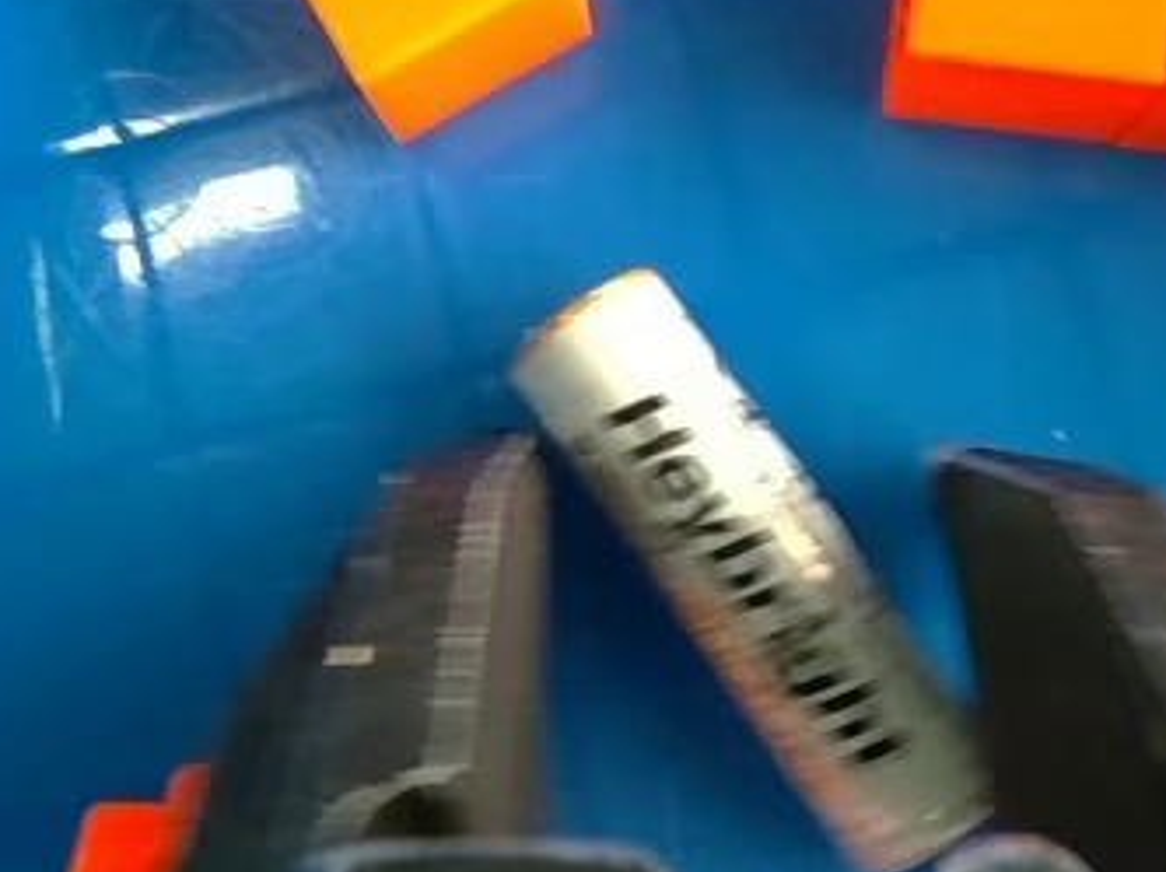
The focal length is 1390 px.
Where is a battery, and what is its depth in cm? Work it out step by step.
Pixel: (765, 576)
Opposite edges: (687, 624), (837, 520)
Size in pixels = √((837 − 687)² + (624 − 520)²) = 183 px
Real size ≈ 1.3 cm
Distance = focal length × real size ÷ size in pixels = 1390 × 1.3 ÷ 183 = 9.9 cm
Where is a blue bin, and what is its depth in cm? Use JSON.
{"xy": [1, 316], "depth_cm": 11.1}
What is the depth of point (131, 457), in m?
0.109
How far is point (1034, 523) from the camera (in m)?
0.088
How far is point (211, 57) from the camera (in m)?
0.113
